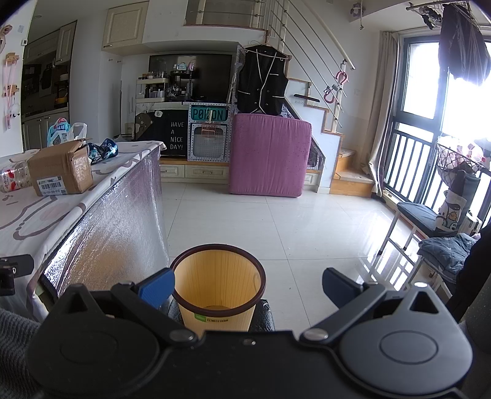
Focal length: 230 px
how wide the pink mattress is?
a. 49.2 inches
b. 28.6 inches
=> b.
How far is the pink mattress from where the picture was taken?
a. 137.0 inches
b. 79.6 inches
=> b.
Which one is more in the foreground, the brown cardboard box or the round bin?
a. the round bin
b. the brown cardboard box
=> b.
